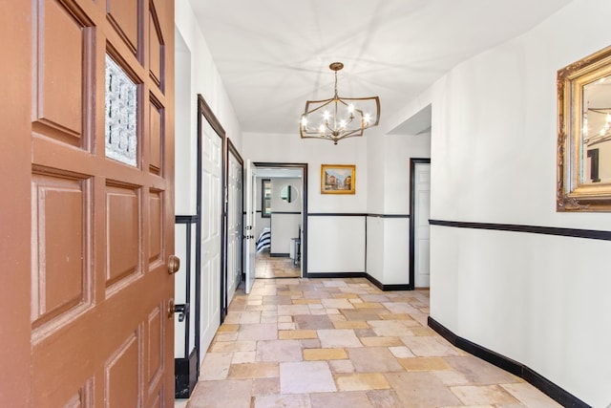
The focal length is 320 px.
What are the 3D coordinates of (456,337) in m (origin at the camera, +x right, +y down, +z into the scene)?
(1.36, 1.20, 2.89)

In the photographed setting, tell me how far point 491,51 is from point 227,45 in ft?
7.01

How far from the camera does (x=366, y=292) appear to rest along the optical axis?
4742 millimetres

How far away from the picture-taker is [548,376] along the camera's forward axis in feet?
7.15

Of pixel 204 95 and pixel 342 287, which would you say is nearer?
pixel 204 95

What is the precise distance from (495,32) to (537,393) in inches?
101

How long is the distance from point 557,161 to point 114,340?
2568 millimetres

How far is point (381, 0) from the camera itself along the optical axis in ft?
6.65

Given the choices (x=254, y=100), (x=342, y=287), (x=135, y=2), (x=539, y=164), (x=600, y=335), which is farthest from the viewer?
(x=342, y=287)

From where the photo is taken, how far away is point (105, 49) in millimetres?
701

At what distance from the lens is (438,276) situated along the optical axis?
10.6ft

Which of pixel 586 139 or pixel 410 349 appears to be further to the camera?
pixel 410 349

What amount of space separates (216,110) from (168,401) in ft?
8.12

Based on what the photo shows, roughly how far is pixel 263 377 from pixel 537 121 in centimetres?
268

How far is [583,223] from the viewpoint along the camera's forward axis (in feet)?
6.35

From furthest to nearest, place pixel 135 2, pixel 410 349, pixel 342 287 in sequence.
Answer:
1. pixel 342 287
2. pixel 410 349
3. pixel 135 2

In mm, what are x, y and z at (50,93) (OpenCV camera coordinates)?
(-420, -182, 530)

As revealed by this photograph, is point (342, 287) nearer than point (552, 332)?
No

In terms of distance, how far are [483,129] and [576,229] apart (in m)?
1.07

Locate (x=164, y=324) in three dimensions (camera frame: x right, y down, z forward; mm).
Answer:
(-496, 424, 1135)

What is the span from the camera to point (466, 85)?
9.42 feet

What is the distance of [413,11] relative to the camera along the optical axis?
214 centimetres

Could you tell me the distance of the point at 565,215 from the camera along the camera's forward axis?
2.06m
